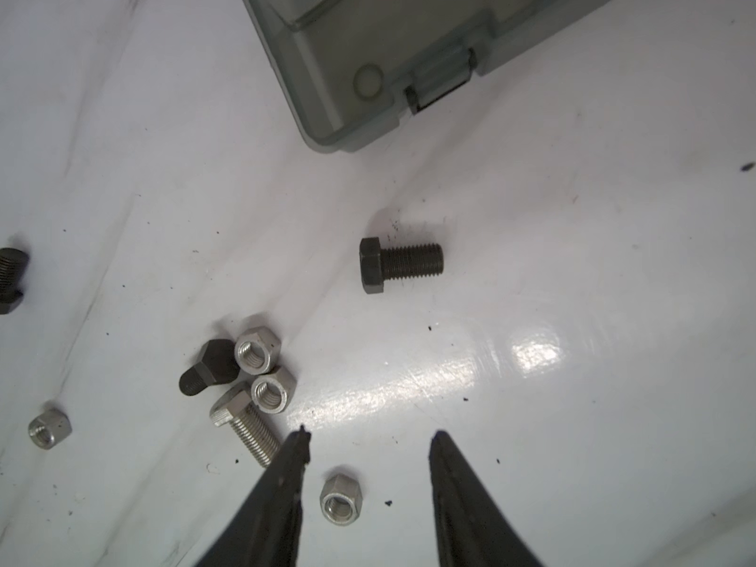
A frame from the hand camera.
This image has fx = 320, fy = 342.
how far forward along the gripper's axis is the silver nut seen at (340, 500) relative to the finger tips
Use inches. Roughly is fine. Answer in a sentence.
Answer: Along the tool axis, the silver nut seen at (340, 500) sits beyond the tool tip by 2 in.
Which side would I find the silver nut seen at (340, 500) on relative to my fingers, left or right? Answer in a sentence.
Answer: To reach the silver nut seen at (340, 500), the hand has to go left.
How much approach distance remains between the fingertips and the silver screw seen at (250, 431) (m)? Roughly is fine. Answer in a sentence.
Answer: The silver screw seen at (250, 431) lies ahead of the gripper tips, along the gripper axis, by 0.07 m.
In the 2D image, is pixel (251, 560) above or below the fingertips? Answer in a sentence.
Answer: Pixel (251, 560) appears below the fingertips in the 2D image.
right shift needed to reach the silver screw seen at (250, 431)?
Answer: no
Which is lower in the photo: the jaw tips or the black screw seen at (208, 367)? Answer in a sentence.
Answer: In the photo, the jaw tips appear lower than the black screw seen at (208, 367).
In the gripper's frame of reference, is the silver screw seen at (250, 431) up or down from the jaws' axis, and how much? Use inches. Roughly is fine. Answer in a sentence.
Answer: The up/down offset of the silver screw seen at (250, 431) from the tool axis, in the gripper's own frame, is 3 in down.
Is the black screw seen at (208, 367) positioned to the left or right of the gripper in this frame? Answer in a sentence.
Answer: For alignment with the black screw seen at (208, 367), the direction of travel is left.
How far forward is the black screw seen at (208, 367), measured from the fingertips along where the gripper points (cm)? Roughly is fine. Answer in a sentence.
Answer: The fingertips would come level with the black screw seen at (208, 367) after a forward move of 8 cm.
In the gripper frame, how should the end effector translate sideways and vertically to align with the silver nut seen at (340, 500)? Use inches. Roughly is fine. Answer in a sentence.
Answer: To center the silver nut seen at (340, 500) on the tool axis, the gripper moves 1 in left and 5 in down.
